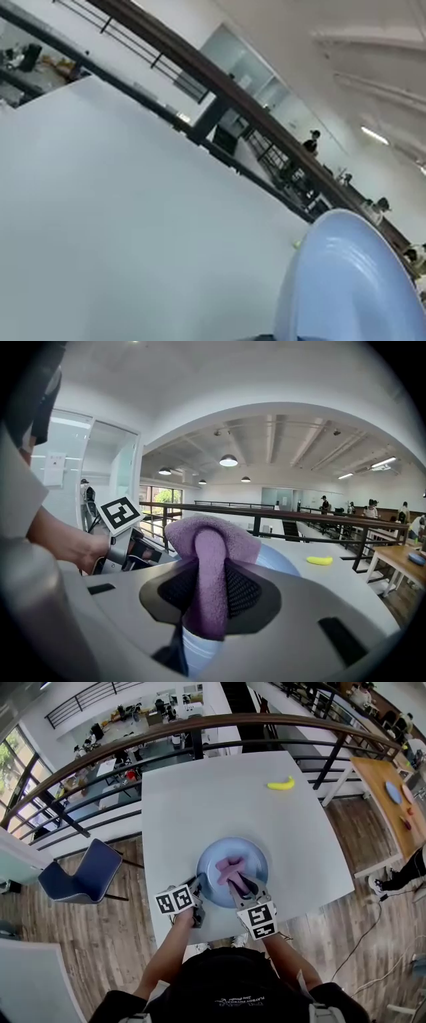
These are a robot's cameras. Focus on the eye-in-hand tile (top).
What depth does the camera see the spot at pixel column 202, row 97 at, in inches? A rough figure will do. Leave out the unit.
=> 262
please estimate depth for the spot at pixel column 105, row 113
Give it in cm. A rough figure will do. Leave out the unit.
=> 57
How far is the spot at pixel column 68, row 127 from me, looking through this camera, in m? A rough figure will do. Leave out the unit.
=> 0.43
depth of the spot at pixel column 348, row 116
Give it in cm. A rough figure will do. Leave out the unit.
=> 621
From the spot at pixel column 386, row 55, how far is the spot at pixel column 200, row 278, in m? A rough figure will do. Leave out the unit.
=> 5.54
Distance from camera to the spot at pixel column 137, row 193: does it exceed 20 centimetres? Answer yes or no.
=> Yes.
